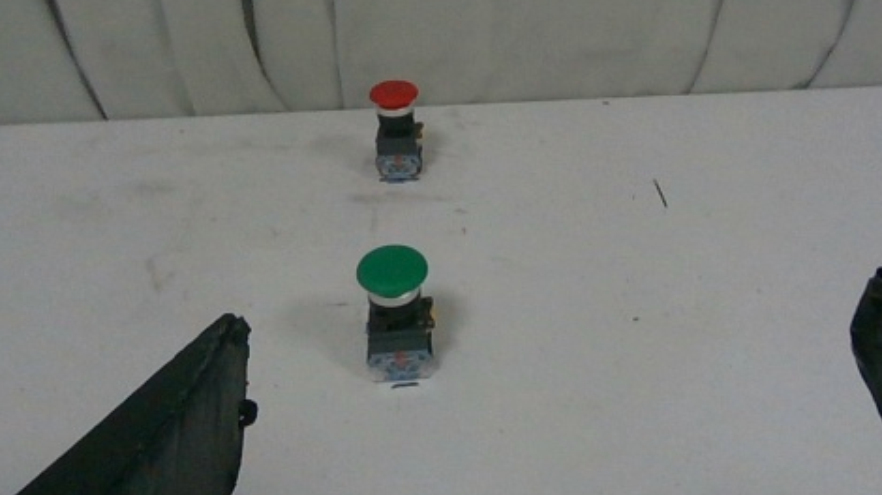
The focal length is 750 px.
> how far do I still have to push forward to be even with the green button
Approximately 23.2 cm.
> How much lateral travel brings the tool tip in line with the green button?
Left: 4.6 cm.
